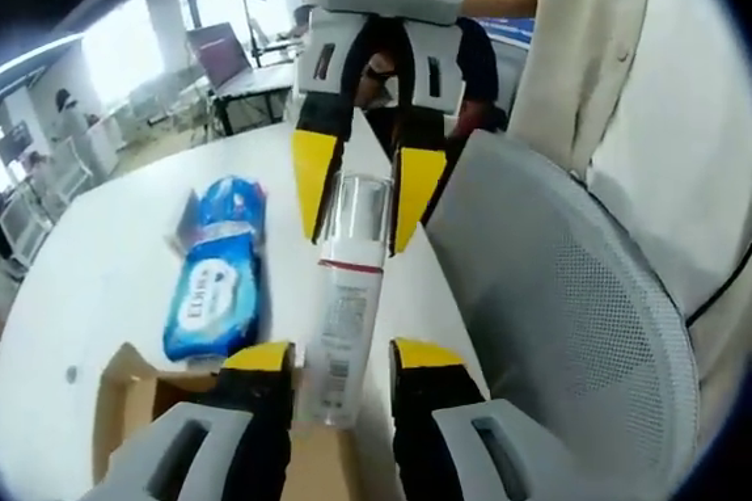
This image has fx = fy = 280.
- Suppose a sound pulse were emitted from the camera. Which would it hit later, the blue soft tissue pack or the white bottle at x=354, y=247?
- the blue soft tissue pack
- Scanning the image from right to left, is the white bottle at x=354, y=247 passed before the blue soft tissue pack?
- yes
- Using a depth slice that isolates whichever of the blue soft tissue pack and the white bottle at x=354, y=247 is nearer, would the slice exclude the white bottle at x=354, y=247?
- no
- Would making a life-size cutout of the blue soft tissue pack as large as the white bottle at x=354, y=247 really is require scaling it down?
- yes
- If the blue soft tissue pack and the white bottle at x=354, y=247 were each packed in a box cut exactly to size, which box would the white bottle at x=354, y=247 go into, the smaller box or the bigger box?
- the smaller box
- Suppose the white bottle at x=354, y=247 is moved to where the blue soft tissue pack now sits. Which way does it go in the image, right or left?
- left
